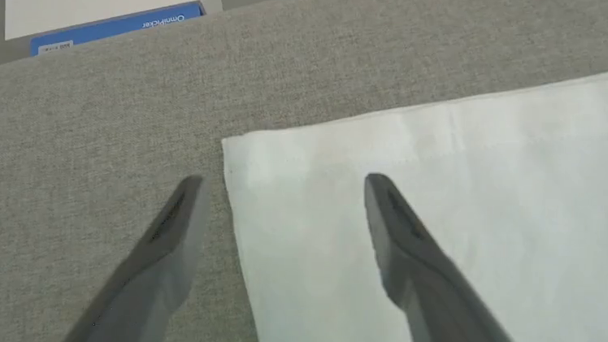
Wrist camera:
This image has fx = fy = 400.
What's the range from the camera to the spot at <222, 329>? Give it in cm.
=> ~15 centimeters
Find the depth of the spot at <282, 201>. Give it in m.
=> ~0.16 meters
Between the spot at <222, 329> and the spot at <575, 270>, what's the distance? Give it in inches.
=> ~5 inches
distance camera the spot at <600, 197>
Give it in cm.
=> ~16 centimeters
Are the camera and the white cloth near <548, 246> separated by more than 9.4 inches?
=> no
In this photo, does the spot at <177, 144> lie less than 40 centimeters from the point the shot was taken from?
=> yes
